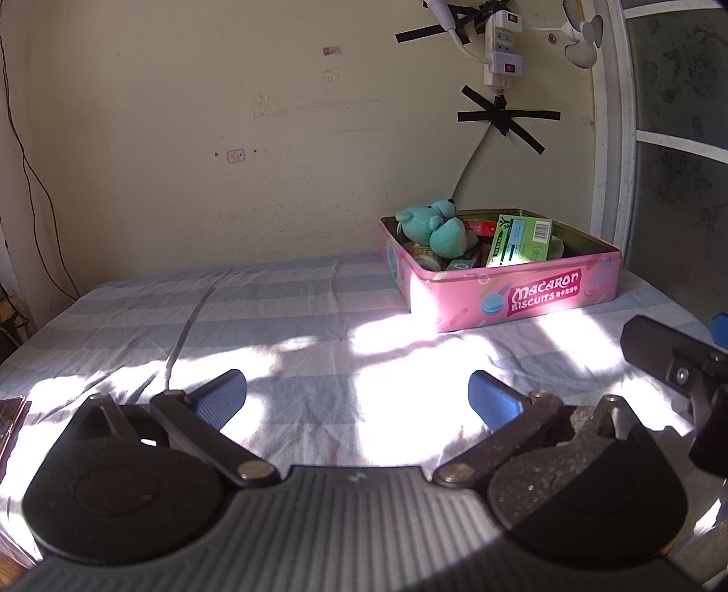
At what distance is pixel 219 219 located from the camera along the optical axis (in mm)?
615

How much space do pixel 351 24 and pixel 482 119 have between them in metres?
0.297

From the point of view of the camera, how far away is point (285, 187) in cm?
59.4

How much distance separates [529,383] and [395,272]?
0.257 metres

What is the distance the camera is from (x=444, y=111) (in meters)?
0.536

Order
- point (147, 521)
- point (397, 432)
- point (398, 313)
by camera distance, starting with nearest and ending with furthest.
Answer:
point (147, 521), point (397, 432), point (398, 313)

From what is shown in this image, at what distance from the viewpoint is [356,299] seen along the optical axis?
1.503 feet

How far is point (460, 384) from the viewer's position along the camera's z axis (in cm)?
28.6

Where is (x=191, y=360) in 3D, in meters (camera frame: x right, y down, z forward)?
(-0.189, 0.075, 0.356)

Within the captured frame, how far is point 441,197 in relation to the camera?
1.994 feet

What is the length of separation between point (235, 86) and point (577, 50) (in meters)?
0.593

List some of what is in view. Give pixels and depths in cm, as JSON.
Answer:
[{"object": "teal plush bear", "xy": [437, 224], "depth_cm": 42.7}, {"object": "green carton", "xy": [518, 240], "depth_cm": 40.3}]

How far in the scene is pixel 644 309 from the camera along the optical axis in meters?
0.336

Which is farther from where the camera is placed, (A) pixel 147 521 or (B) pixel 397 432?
(B) pixel 397 432

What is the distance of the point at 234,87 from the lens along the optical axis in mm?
504

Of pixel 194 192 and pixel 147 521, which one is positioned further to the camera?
pixel 194 192

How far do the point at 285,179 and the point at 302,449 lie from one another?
0.487 metres

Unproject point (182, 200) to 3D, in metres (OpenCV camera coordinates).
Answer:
(-0.342, -0.187, 0.593)
